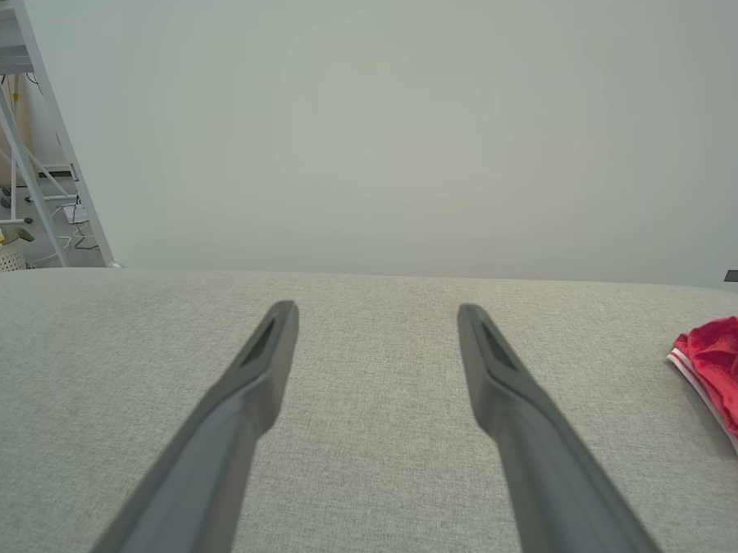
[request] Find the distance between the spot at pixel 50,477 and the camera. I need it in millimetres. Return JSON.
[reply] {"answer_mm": 248}
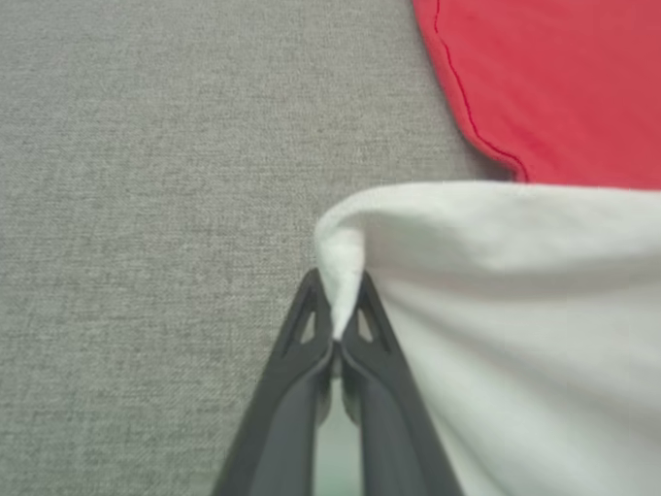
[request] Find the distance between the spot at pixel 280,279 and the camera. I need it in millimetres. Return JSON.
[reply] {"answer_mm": 136}
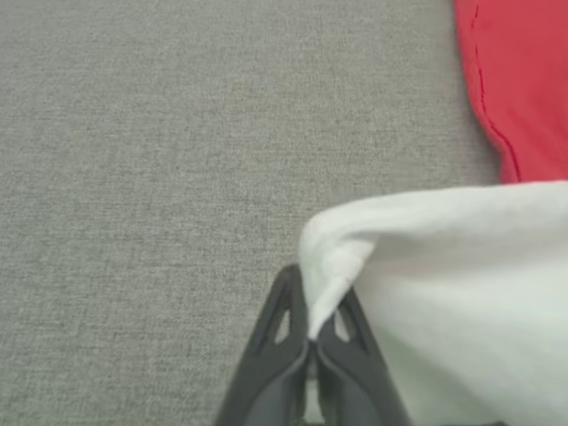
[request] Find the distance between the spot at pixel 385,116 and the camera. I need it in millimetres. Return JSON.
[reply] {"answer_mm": 217}
